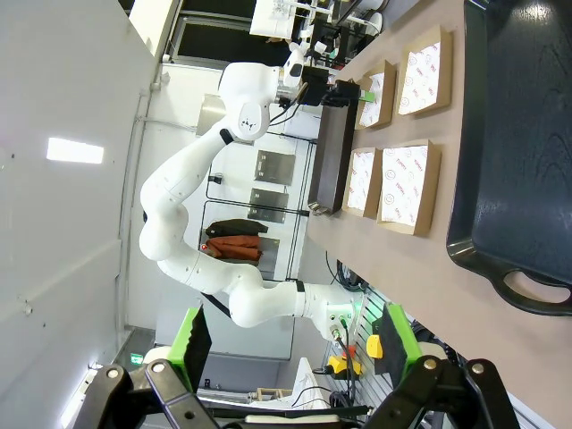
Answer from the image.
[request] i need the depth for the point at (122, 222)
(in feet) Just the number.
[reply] 12.3
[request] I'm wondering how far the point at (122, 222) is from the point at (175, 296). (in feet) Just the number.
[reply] 4.0
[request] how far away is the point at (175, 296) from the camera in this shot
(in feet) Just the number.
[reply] 13.8
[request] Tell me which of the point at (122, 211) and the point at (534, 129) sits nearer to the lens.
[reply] point at (534, 129)
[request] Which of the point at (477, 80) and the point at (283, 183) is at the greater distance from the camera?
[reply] point at (283, 183)
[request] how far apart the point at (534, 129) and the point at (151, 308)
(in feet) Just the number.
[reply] 15.1
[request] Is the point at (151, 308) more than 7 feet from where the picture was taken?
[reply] Yes.
